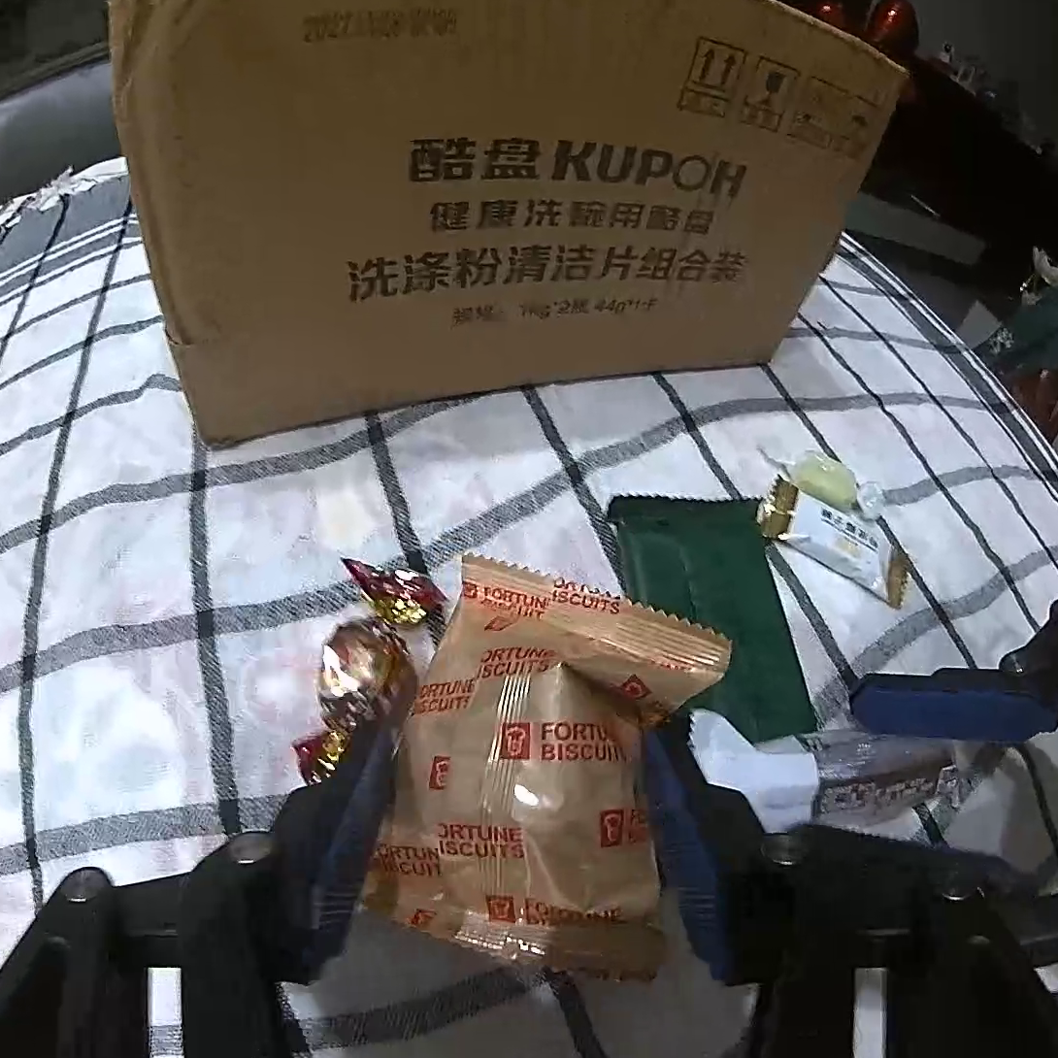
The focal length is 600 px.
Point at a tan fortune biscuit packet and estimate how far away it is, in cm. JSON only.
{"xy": [514, 846], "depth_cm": 9.1}
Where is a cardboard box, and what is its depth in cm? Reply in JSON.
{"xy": [417, 167], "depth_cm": 11.6}
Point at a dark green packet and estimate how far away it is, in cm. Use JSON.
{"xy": [693, 557], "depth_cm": 15.7}
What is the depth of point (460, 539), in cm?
16.6
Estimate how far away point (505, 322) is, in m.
0.17
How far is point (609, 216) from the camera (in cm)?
14.6
